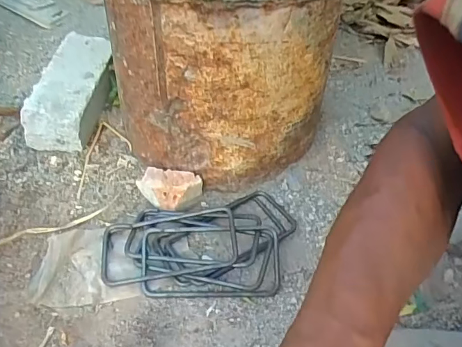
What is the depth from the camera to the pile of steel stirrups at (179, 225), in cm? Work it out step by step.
Opposite edges: (103, 233), (295, 230)
Actual size across the view: about 21.1 cm
Size in pixels = sqrt((295 - 103)^2 + (233 - 230)^2) = 192 px
Focal length: about 440 px
Depth = focal length * actual size / size in pixels = 440 * 21.1 / 192 = 48.4 cm
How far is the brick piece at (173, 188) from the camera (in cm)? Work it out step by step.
Opposite edges: (136, 184), (202, 193)
Actual size across the view: about 8.0 cm
Size in pixels = sqrt((202 - 136)^2 + (193 - 184)^2) = 67 px
Depth = focal length * actual size / size in pixels = 440 * 8.0 / 67 = 52.5 cm
